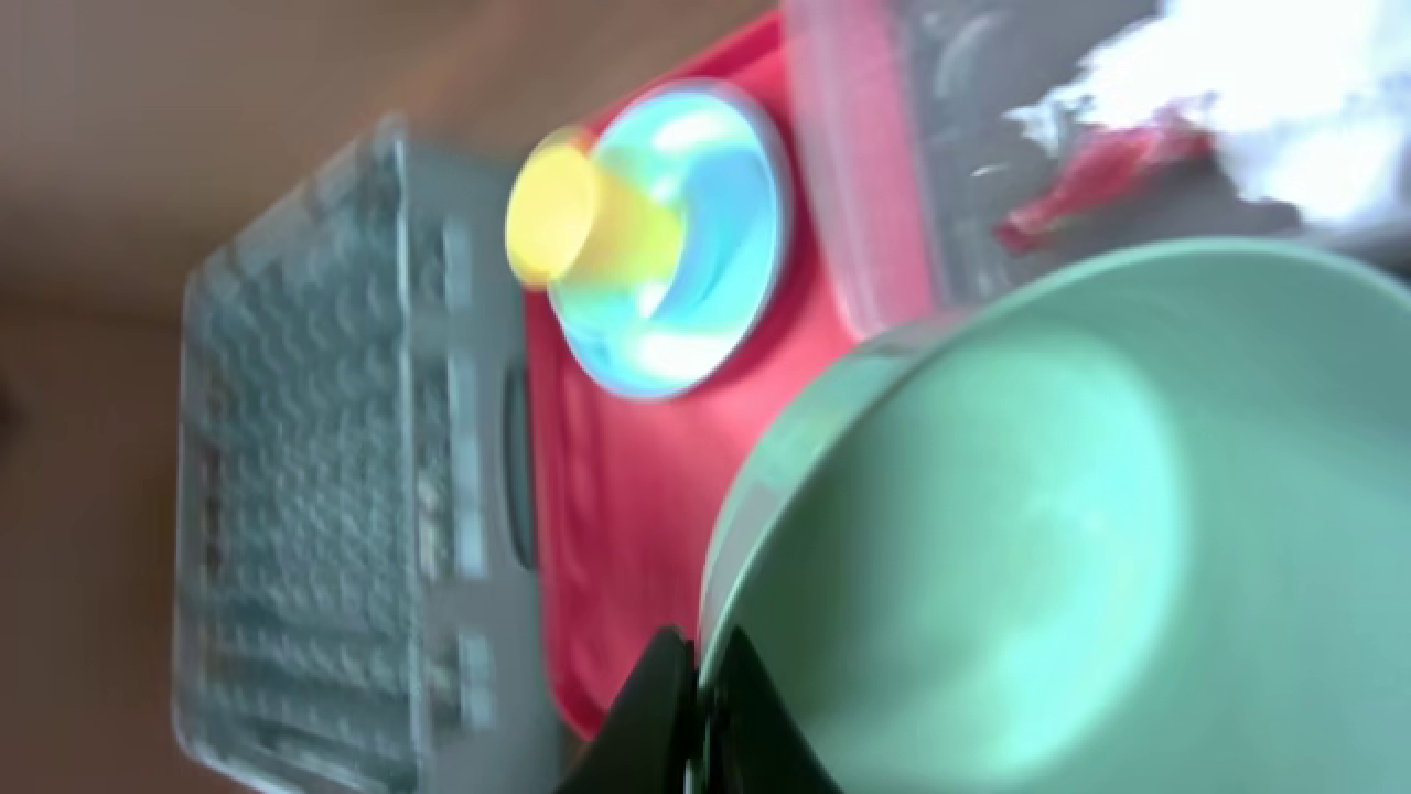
Question: From the camera, how far is the yellow cup?
Answer: 37.9 cm

Question: Can you estimate how wide the yellow cup actually is?
Answer: 9.7 cm

Question: i need the depth for the blue plate
Answer: 43.2 cm

